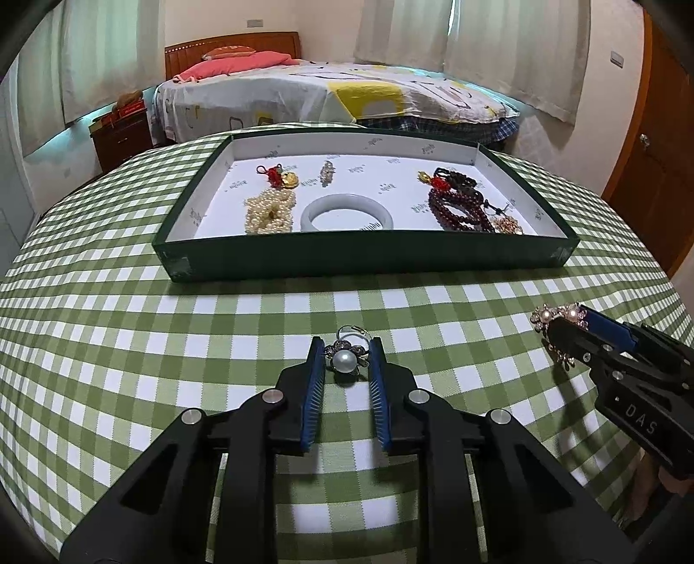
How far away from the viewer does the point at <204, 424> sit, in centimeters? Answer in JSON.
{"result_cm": 6.1}
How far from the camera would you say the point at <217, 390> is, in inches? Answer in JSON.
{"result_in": 4.4}
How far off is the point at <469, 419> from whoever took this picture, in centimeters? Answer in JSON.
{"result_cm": 6.7}
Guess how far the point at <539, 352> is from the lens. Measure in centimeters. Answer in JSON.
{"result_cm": 13.3}
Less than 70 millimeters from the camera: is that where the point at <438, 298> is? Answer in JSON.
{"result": false}
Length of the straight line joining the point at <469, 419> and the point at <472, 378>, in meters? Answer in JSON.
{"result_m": 0.064}
